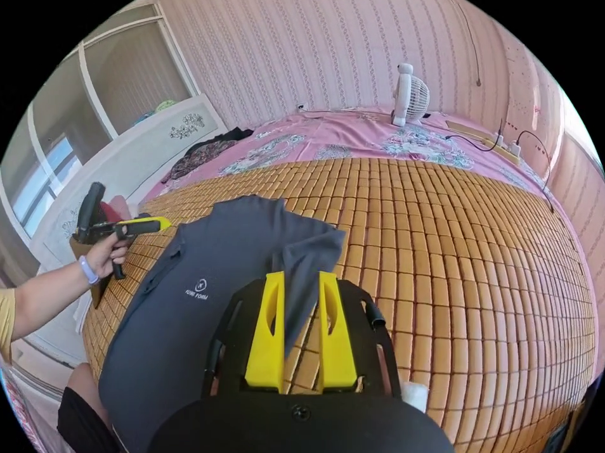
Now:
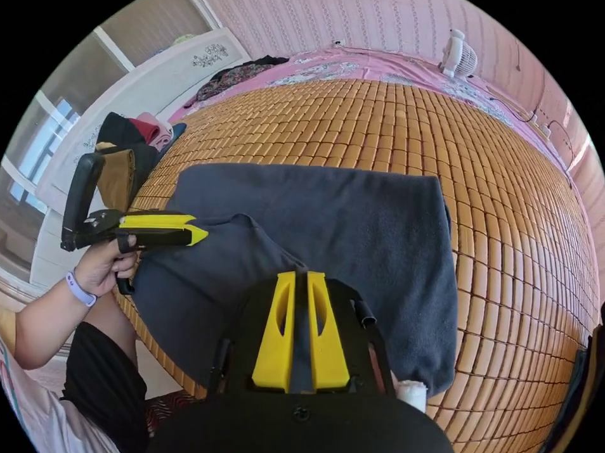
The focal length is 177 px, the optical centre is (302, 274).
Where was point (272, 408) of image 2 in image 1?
on the gripper
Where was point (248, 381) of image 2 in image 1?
on the gripper
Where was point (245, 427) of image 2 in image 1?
on the gripper
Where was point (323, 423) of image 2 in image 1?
on the gripper
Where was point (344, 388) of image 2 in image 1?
on the gripper
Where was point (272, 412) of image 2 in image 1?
on the gripper
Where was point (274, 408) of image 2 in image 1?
on the gripper
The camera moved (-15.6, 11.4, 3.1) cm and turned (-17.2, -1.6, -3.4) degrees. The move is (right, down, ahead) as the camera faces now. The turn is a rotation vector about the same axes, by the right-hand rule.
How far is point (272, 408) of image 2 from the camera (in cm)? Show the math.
In image 1: it moves with the camera, so can't triangulate
Depth by eye ≈ 4.5 cm
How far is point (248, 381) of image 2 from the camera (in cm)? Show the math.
In image 1: it moves with the camera, so can't triangulate
Depth by eye ≈ 5.7 cm
